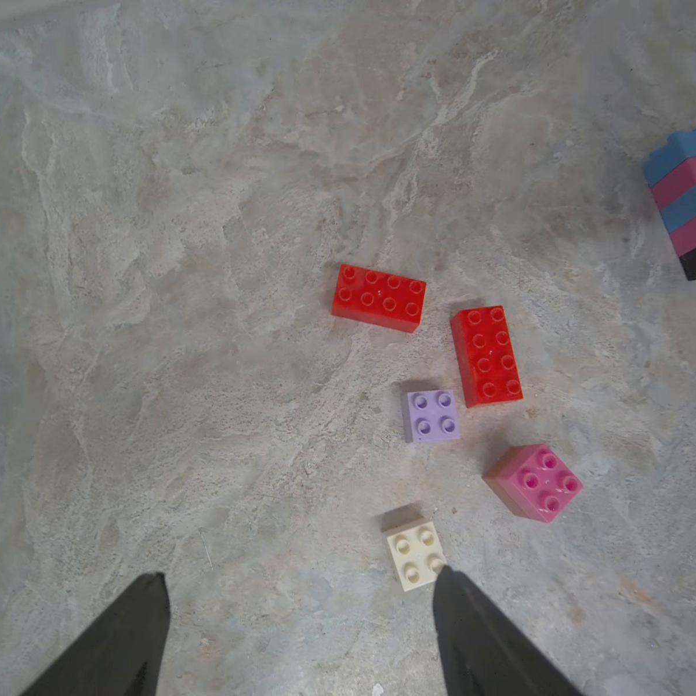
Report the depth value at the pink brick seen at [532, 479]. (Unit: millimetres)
The camera is 233 millimetres from the pink brick seen at [532, 479].
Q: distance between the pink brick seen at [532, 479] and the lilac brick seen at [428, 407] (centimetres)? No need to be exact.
~7 centimetres
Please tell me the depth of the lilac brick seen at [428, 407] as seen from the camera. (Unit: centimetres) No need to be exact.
About 25 centimetres from the camera.
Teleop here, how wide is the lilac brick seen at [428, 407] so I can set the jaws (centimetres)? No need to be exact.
I'd estimate 3 centimetres.
